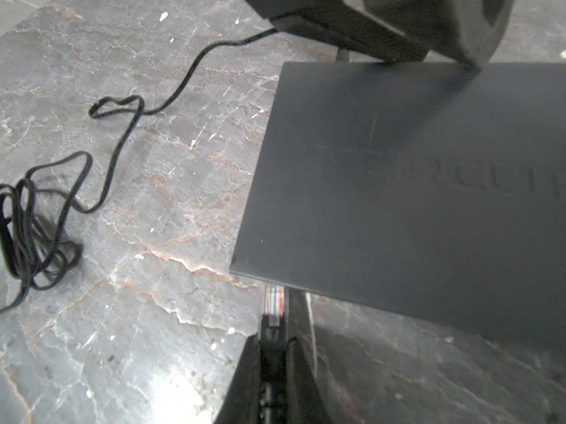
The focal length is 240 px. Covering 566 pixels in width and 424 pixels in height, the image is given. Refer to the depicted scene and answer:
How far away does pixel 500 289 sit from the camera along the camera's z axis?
7.6 cm

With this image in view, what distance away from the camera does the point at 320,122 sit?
0.112 meters

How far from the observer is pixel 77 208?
14.3 centimetres

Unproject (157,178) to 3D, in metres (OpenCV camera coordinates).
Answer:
(-0.076, -0.019, 0.141)

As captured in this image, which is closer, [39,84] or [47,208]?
[47,208]

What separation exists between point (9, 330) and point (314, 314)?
16.1cm

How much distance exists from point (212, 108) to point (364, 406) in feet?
0.541

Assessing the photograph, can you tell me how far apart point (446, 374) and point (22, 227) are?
21.6cm

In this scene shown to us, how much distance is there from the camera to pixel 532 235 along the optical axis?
8.3cm

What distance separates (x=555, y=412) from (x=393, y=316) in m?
0.054

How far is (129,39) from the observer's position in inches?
7.70

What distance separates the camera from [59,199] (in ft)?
0.484

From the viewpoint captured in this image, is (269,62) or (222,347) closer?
(222,347)

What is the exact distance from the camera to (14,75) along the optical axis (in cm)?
20.5

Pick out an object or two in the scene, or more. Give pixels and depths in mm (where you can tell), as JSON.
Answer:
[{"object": "plug", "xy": [274, 304]}, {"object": "switch", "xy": [427, 201], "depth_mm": 91}, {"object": "loose black cord", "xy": [23, 238]}, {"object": "worktop", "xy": [134, 349], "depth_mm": 109}]

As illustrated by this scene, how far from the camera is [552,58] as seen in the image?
0.129 meters

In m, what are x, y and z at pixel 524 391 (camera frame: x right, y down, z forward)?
(0.084, 0.059, 0.086)

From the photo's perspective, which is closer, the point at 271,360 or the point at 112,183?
the point at 271,360
